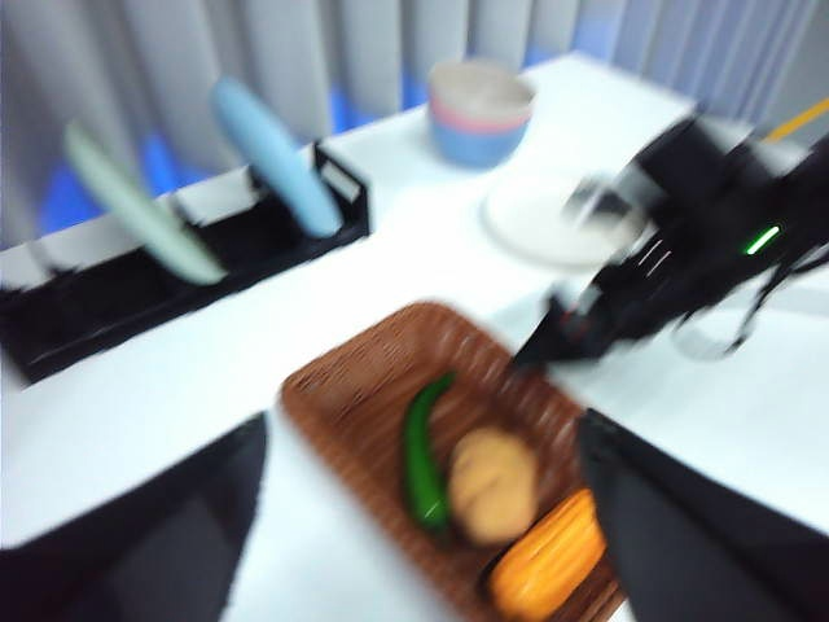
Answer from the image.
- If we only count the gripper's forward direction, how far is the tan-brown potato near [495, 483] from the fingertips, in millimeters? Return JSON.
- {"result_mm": 256}
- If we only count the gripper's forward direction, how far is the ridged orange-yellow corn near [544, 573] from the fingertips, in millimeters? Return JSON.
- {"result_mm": 201}
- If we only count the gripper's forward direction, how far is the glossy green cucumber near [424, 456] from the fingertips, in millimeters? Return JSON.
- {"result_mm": 309}
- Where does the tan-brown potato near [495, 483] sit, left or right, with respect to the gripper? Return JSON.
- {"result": "right"}
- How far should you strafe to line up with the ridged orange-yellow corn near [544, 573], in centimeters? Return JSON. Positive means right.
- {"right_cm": 8.2}
